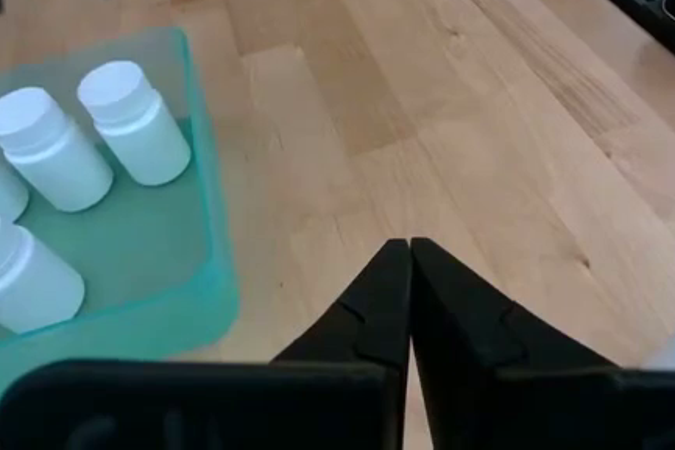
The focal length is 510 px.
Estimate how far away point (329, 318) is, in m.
0.07
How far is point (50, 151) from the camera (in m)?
0.27
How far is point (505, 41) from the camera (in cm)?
36.7
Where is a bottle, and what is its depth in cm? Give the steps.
Position in the image: (28, 125)
Edge pixels: (2, 99), (96, 201)
Size in pixels = sqrt((96 - 2)^2 + (201 - 99)^2) = 139 px
Real size: about 7.5 cm
Depth = focal length * real size / size in pixels = 510 * 7.5 / 139 = 27.5 cm
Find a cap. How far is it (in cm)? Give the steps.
Position in the image: (116, 92)
Edge pixels: (88, 111), (144, 74)
Size in pixels = sqrt((144 - 88)^2 + (111 - 74)^2) = 67 px
Real size: about 3.5 cm
Depth = focal length * real size / size in pixels = 510 * 3.5 / 67 = 26.6 cm
